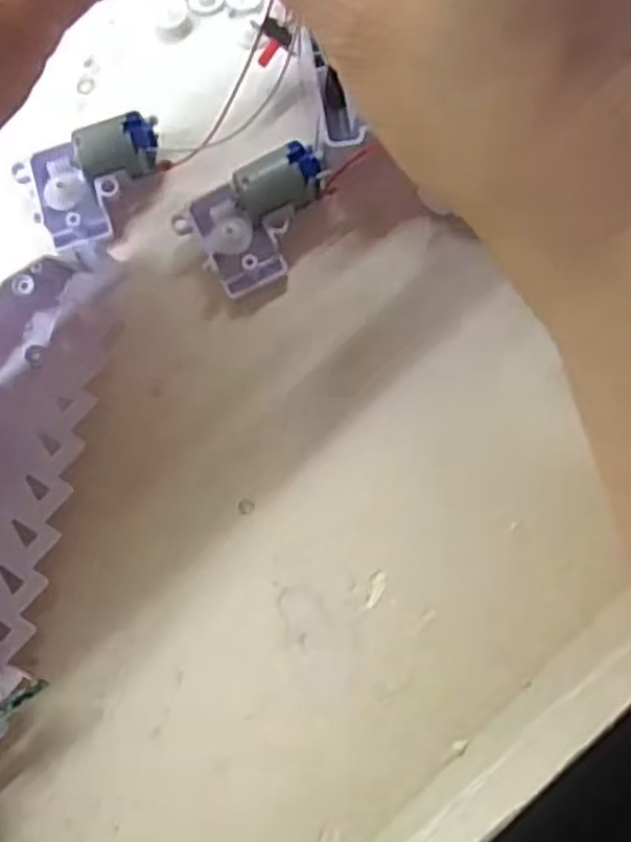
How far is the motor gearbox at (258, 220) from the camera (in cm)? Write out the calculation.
Endpoints: (204, 252), (324, 167)
Actual size ≈ 4.9 cm
Apparent size = √((324 - 204)² + (252 - 167)²) = 147 px
Focal length ≈ 790 px
Distance = focal length × actual size / apparent size = 790 × 4.9 / 147 = 26.3 cm
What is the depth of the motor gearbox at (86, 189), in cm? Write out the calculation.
Endpoints: (93, 123), (93, 245)
Actual size ≈ 4.2 cm
Apparent size = 245 - 123 = 122 px
Distance = focal length × actual size / apparent size = 790 × 4.2 / 122 = 27.2 cm
